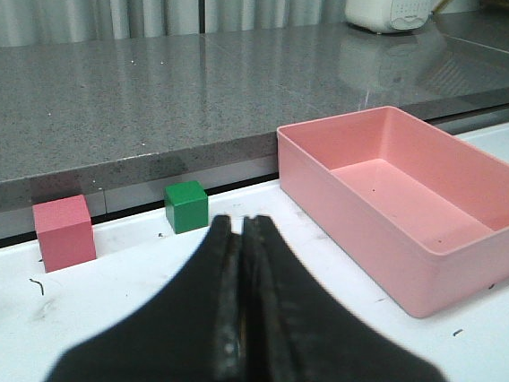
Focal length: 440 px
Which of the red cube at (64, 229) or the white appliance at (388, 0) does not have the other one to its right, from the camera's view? the white appliance
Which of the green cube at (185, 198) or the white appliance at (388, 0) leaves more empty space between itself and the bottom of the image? the white appliance
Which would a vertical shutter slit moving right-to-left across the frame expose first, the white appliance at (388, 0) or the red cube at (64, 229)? the white appliance
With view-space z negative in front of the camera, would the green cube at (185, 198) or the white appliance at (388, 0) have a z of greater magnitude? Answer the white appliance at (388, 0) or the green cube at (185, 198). the white appliance
